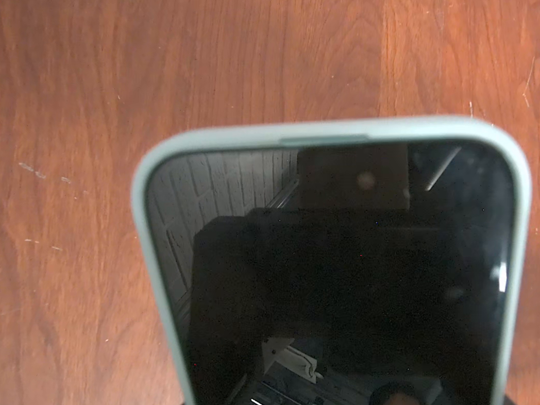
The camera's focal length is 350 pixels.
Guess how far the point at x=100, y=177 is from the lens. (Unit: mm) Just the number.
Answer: 225
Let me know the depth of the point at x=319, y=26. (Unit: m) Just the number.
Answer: 0.252
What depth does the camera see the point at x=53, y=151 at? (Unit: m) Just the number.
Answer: 0.222
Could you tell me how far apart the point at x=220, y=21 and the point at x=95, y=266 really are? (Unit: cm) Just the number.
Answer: 15.8
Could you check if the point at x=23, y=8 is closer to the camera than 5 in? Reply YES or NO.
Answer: NO
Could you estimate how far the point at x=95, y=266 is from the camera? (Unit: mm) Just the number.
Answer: 223
